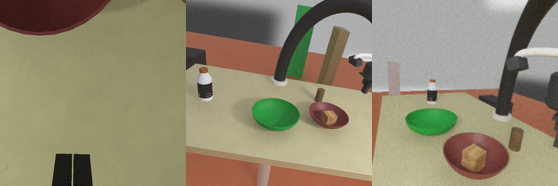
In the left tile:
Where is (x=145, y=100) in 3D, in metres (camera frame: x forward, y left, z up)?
(0.257, -0.061, -0.009)

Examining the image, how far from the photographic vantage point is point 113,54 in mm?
235

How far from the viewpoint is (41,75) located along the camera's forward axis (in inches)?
9.31

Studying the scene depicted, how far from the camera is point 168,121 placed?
26.9cm

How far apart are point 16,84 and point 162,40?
167 millimetres

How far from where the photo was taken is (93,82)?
0.245m

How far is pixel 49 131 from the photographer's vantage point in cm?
26.3

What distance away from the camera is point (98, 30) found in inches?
8.85

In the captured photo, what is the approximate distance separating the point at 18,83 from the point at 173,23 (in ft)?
0.582

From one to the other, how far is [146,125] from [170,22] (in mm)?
120

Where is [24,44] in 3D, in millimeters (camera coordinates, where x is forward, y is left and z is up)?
(223, 73, 52)

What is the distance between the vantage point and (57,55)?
23.0 cm

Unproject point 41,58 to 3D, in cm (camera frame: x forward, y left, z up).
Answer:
(23.0, 5.6, 3.8)

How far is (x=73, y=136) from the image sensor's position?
0.267m

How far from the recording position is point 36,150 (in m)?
0.271

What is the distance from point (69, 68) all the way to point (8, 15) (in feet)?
0.274
